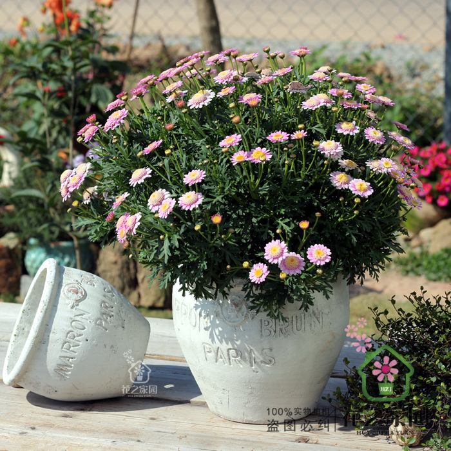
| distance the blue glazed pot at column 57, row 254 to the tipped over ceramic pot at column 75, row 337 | 114.7 centimetres. |
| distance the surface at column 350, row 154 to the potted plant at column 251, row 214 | 15.6 centimetres. |
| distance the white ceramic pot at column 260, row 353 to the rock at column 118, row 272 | 111.7 centimetres. |
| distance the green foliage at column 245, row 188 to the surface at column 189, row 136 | 12.5 centimetres. |
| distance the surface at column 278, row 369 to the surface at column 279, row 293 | 11.4 centimetres. |
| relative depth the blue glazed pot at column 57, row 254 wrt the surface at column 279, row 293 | 119.3 centimetres. |
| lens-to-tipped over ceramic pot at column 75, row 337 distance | 111.1 centimetres. |
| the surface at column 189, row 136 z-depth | 109.5 centimetres. |
